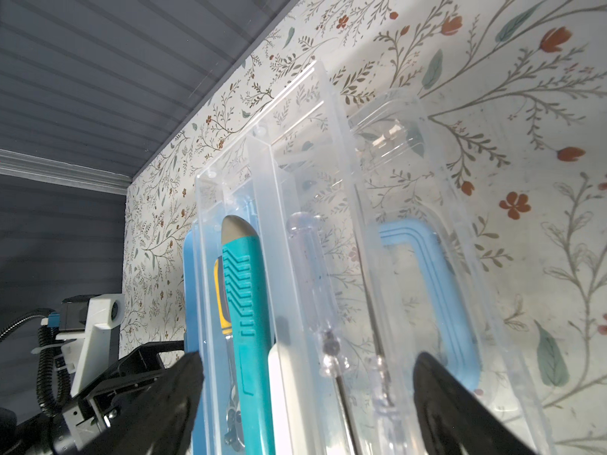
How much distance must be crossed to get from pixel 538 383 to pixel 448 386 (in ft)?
0.46

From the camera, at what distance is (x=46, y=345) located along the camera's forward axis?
0.26 m

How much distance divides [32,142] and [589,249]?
980 millimetres

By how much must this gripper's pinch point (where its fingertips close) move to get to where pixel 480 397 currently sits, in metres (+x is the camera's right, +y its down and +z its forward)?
(0.123, 0.062, 0.082)

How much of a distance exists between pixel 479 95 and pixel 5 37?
0.65 m

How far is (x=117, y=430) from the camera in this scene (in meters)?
0.06

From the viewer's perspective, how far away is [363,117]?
0.850ft

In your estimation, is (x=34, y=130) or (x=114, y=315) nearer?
(x=114, y=315)

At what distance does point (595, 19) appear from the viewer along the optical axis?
0.502ft

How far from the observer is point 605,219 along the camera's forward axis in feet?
0.48

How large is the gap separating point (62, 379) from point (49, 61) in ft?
1.58

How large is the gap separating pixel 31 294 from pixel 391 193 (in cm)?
88.5

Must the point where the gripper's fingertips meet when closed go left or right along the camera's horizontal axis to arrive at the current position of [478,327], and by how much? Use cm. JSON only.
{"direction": "right", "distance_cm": 12.5}

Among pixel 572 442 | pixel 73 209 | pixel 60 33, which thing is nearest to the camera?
pixel 572 442

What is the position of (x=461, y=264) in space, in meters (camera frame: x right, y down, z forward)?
(0.119, 0.026, 0.191)

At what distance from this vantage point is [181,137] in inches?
22.13

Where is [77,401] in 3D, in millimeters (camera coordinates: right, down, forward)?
(-199, 144, 231)

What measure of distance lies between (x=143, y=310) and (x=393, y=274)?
619mm

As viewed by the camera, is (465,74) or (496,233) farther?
(465,74)

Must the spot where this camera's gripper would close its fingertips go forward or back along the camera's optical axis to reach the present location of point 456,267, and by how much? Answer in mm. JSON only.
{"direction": "forward", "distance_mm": 98}

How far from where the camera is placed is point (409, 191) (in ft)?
0.73

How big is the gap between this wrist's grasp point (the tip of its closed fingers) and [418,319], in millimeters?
148

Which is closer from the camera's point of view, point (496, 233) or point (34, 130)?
point (496, 233)

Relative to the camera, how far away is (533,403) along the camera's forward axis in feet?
0.52

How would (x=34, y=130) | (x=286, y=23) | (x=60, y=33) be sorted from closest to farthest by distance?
(x=286, y=23) < (x=60, y=33) < (x=34, y=130)

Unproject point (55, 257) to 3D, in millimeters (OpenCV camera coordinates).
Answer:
(-665, 74, 697)

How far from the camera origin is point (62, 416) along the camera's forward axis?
0.24 meters
